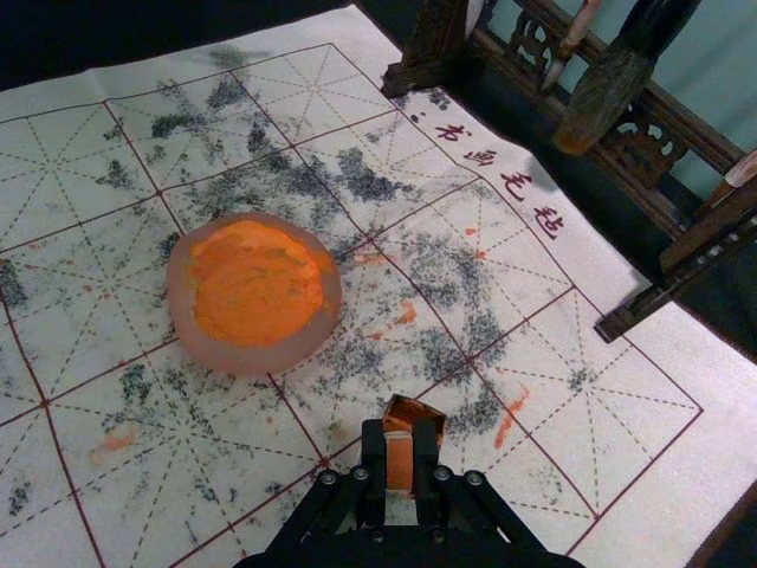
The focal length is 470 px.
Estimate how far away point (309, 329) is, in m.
0.249
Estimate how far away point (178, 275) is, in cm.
25.7
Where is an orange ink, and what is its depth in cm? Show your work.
Pixel: (258, 292)
Edges: (190, 271), (323, 299)
Size in the image = √((323 − 190)² + (299 − 271)²) = 136 px
Real size ≈ 7.6 cm
Distance = focal length × real size / size in the image = 470 × 7.6 / 136 = 26.3 cm
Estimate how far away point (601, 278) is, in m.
0.311
